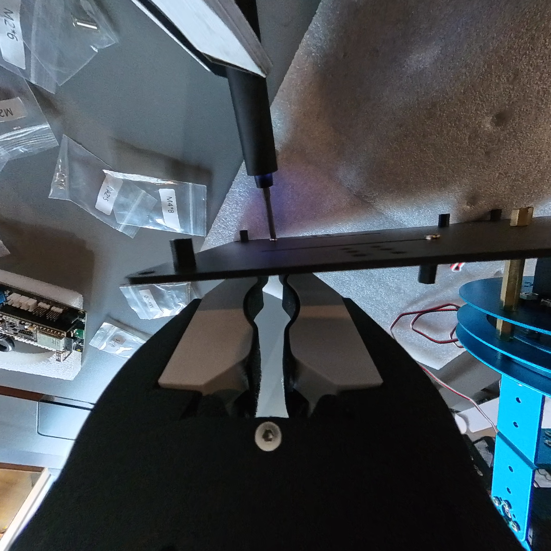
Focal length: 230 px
Query: Need to know if the surface at (93,119) is further from the camera than the surface at (514,215).
Result: Yes
Query: Farther one, the surface at (191,172) or the surface at (502,270)? Tell me briefly.
Result: Looks like the surface at (502,270).
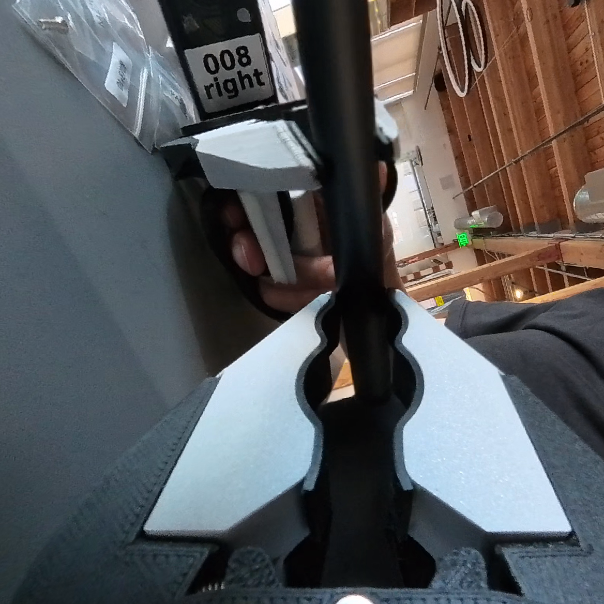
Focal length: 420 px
Query: Need to know if the surface at (298,577) is further from the camera than the surface at (82,510).
Result: Yes
Query: Farther one, the surface at (208,524) or the surface at (213,404)? Tell me briefly.
Result: Looks like the surface at (213,404).
